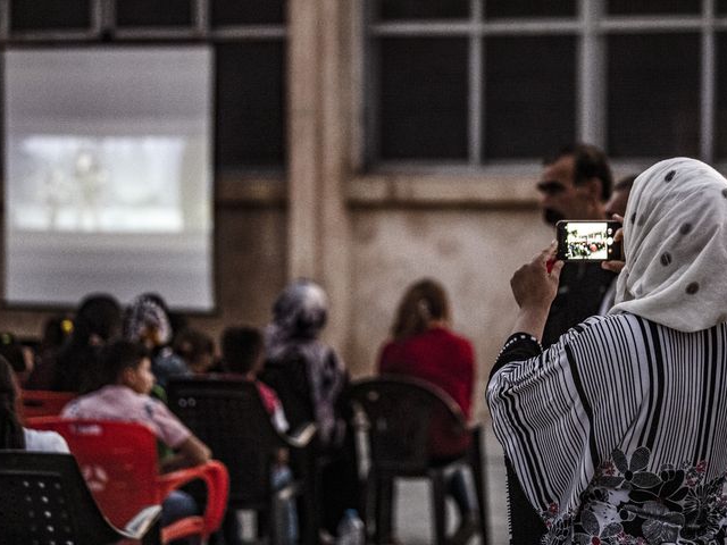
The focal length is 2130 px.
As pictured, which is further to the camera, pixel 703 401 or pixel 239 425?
pixel 239 425

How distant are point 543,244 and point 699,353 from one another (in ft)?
45.5

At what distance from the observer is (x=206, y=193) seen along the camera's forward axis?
17753 mm

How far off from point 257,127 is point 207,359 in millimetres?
8751

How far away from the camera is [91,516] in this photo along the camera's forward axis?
5958mm

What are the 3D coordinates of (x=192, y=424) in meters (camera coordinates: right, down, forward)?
(-0.73, 0.64, 9.04)

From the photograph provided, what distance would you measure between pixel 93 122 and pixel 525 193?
12.4ft

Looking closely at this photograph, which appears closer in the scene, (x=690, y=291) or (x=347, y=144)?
(x=690, y=291)

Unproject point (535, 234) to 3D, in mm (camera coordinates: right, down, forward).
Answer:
(1426, -315, 17599)

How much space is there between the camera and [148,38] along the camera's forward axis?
18486 millimetres

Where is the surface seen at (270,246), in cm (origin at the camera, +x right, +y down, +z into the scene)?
(-80, -22, 1827)

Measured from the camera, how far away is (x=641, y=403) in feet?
13.2

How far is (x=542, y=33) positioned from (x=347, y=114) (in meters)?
1.78

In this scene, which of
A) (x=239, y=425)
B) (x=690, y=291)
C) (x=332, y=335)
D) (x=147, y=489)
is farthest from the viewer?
(x=332, y=335)

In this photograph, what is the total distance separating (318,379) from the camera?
1025cm

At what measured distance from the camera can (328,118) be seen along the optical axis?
17.7 metres

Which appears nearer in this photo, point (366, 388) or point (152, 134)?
point (366, 388)

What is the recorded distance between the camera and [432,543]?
11154 mm

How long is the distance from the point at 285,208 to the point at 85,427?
11.1 metres

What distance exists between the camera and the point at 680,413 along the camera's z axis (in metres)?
4.04

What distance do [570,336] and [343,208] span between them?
45.0 feet

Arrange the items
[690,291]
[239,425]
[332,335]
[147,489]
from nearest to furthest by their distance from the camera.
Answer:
1. [690,291]
2. [147,489]
3. [239,425]
4. [332,335]

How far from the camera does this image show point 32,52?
1838cm
